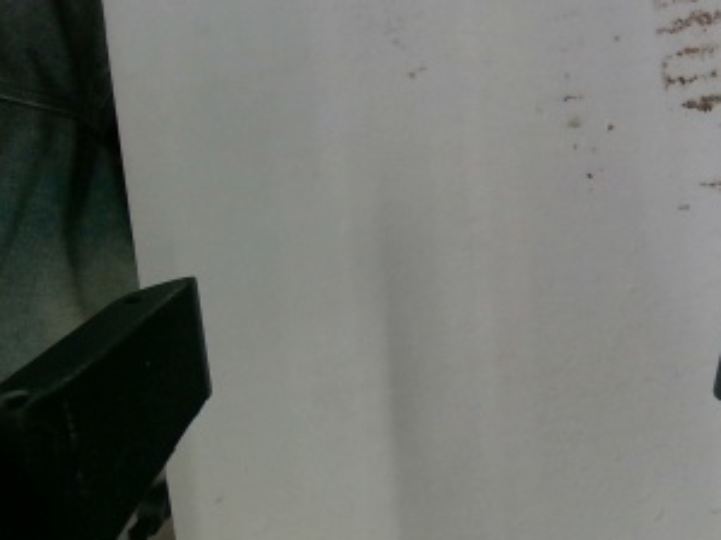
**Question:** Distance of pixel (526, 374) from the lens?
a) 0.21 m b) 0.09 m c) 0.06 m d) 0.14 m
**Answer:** a

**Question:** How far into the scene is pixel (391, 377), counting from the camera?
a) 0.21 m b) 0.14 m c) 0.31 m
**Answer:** a

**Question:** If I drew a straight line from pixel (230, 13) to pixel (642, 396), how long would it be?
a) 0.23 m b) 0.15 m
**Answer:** a

